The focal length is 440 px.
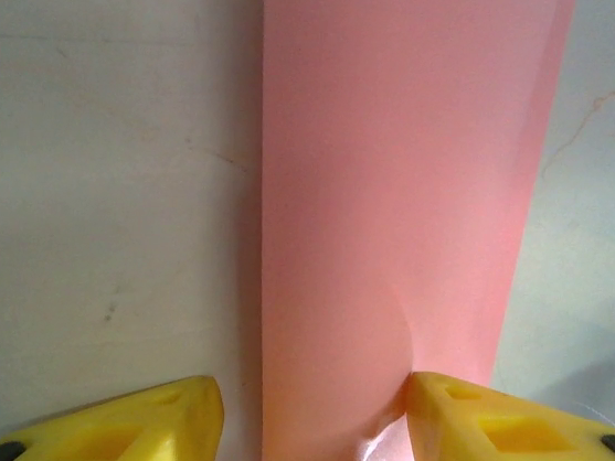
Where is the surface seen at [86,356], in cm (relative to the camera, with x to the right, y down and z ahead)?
(-4.0, 2.3, 7.7)

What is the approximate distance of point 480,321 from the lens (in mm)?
139

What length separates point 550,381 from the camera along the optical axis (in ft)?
0.595

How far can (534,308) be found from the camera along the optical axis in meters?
0.155

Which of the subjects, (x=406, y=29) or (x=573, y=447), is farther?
(x=406, y=29)

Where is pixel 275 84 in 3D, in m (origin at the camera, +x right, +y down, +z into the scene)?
(-0.006, -0.027, 0.080)

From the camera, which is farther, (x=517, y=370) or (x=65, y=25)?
(x=517, y=370)

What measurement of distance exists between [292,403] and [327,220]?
4.3 cm

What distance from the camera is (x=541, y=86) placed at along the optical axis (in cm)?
12.0

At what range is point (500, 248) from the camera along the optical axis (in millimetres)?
133

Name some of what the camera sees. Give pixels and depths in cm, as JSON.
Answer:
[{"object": "paper", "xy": [390, 190], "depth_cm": 10.3}]

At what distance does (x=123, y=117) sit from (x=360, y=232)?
0.056 metres

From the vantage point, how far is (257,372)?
9.9 centimetres

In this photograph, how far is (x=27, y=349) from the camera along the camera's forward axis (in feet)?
0.235

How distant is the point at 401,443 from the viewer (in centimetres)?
12.2

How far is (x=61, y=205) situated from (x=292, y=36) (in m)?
0.049

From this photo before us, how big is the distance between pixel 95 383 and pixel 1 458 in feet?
0.065

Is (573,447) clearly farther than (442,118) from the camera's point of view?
No
